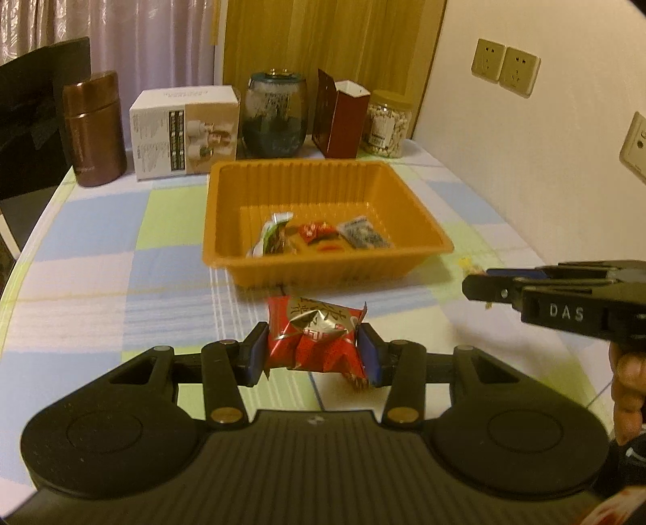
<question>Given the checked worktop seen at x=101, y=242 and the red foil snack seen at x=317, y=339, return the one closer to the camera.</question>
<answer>The red foil snack</answer>
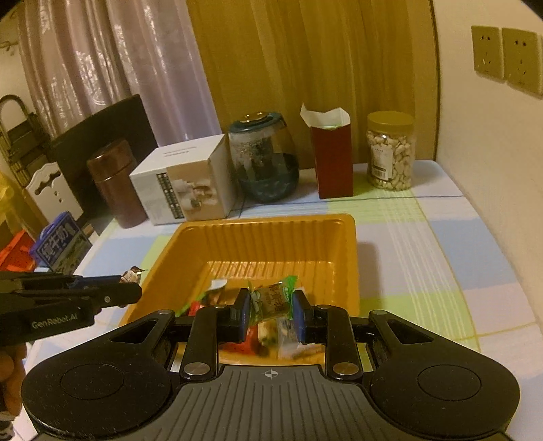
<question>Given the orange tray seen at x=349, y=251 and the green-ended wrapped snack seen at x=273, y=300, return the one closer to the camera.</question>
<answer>The green-ended wrapped snack</answer>
